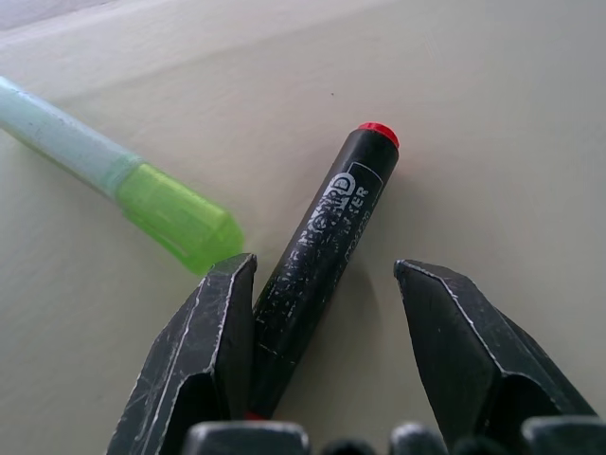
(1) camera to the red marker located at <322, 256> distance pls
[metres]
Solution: Roughly 0.101 metres.
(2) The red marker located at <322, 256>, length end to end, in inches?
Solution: Somewhere around 3.3 inches.
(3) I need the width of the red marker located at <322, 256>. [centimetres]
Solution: Just about 1.7 centimetres.
